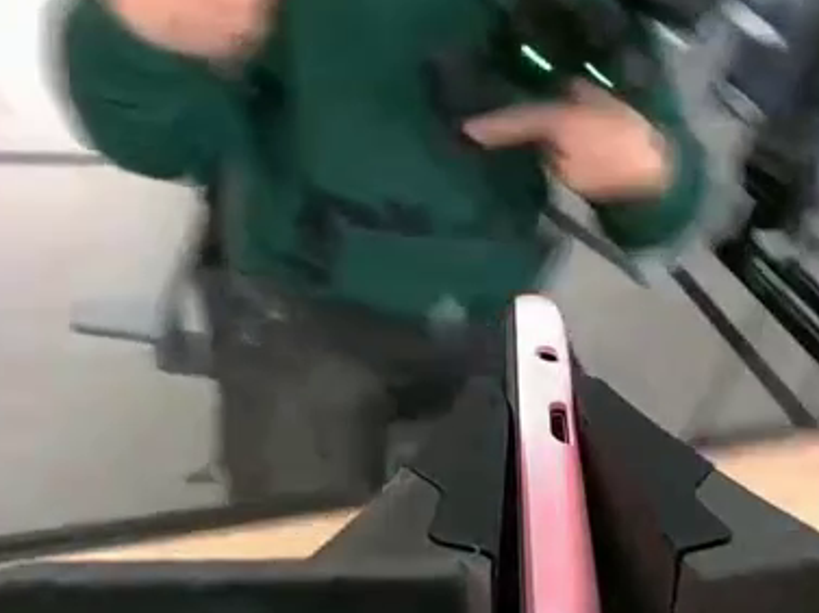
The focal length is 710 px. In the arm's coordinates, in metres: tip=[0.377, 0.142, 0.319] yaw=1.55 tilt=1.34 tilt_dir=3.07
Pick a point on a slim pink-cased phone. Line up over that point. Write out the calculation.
Slim pink-cased phone: at (544, 492)
Where the gripper would land: (551, 416)
Offset right in the picture ≈ -0.005 m
Offset up in the picture ≈ -0.025 m
Picture right, in the arm's axes = (cos(yaw), sin(yaw)) = (cos(1.55), sin(1.55)) = (0.021, 1.000)
Picture up, in the arm's axes = (-sin(yaw), cos(yaw)) = (-1.000, 0.021)
Move = offset right * picture right + offset up * picture up = -0.005 * (0.021, 1.000) + (-0.025) * (-1.000, 0.021) = (0.025, -0.006) m
Goal = tip + move = (0.377, 0.142) + (0.025, -0.006) = (0.402, 0.136) m
Length of the move = sqrt(0.025^2 + (-0.006)^2) = 0.026 m
Lined up before the move (within 0.02 m)? 0.026 >= 0.02, so no
